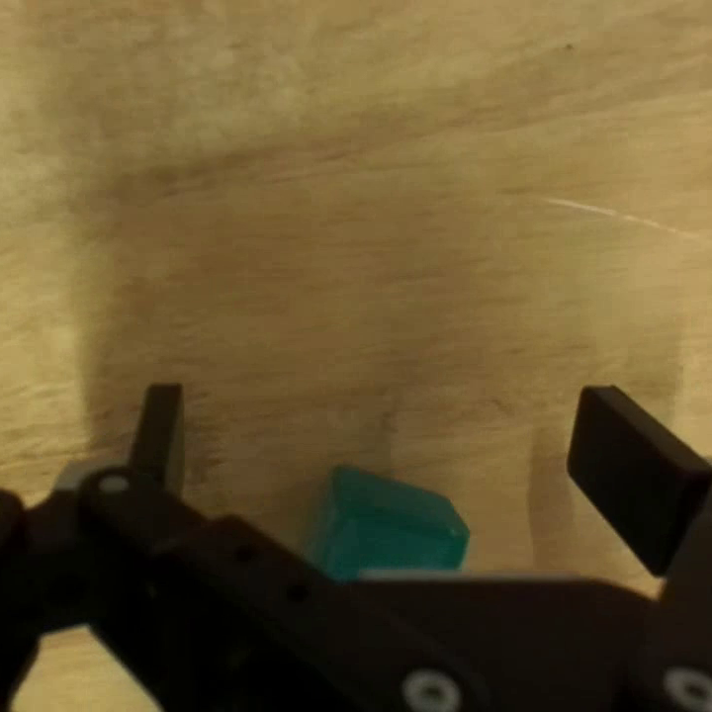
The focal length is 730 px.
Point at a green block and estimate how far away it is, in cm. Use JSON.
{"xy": [391, 525], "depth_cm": 18.3}
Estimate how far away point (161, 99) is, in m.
0.184
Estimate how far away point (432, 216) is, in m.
0.189
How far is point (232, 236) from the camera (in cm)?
19.0
